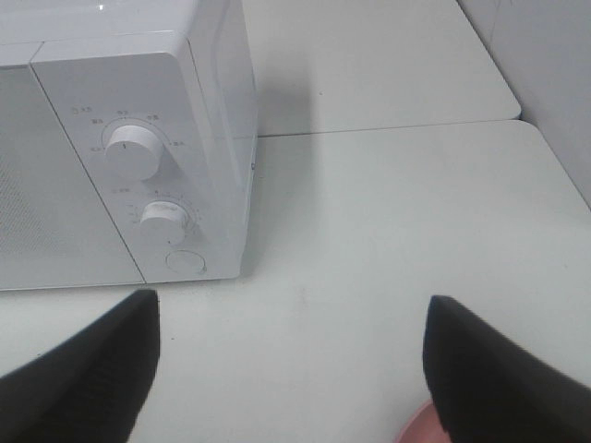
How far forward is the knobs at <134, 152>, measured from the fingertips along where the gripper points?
202 mm.
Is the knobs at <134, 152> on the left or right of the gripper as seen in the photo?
Left.
